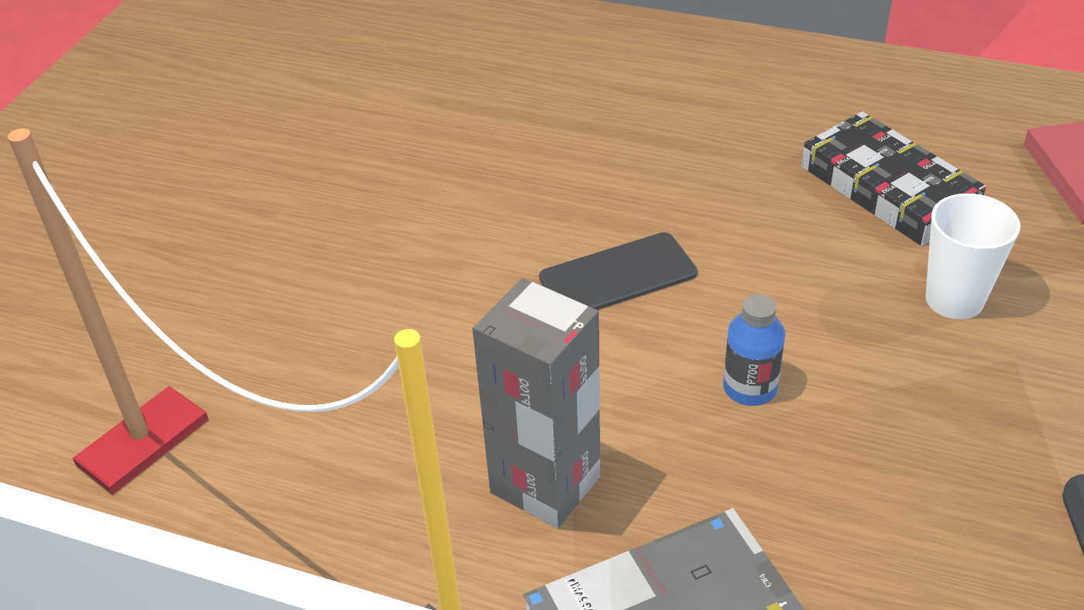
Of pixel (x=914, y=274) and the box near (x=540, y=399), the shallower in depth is the box near (x=540, y=399).
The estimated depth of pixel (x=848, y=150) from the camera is 1.4 m.
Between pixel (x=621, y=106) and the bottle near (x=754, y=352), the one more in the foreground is the bottle near (x=754, y=352).
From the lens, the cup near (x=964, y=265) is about 1.2 m away.
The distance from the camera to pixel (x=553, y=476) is 1.0 m.
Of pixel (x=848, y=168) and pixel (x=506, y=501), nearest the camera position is pixel (x=506, y=501).
